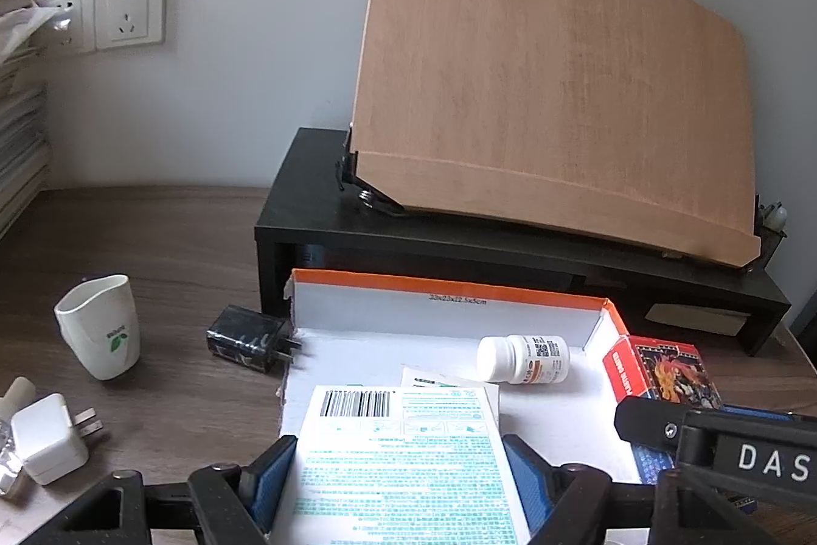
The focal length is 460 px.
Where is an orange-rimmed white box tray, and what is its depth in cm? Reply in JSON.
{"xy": [452, 289], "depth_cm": 29.3}
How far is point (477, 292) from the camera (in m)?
0.295
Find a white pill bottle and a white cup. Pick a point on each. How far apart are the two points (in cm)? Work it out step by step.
White pill bottle: at (525, 357), depth ≈ 27.6 cm
White cup: at (99, 333), depth ≈ 22.4 cm
Difference in the image plane ≈ 25.4 cm
Depth difference = 27.6 - 22.4 = 5.2 cm
Distance = √(difference in the image plane² + depth difference²) = √(25.4² + 5.2²) = 25.9 cm
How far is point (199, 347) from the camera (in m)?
0.284
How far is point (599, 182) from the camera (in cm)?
30.8
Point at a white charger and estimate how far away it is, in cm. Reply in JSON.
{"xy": [47, 436], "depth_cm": 18.6}
